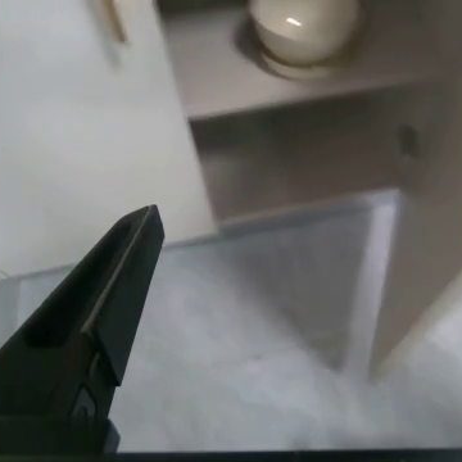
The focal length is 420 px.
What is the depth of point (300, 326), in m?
0.85
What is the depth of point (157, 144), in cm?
58.8
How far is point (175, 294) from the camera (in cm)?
88.0
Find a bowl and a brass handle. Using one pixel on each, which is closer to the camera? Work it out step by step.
Bowl: at (307, 27), depth ≈ 55.5 cm
Brass handle: at (113, 26), depth ≈ 40.4 cm
Comparison: 40.4 < 55.5
Closer: brass handle
